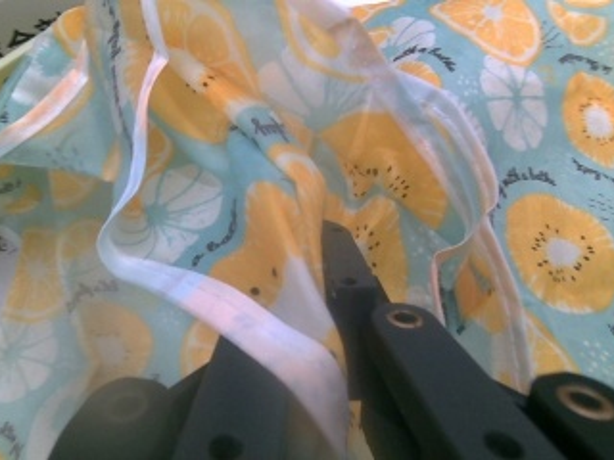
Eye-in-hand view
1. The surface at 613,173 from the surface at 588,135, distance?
0.7 inches
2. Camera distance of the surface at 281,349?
2.6 inches
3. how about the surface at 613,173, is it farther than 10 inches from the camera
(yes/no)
No
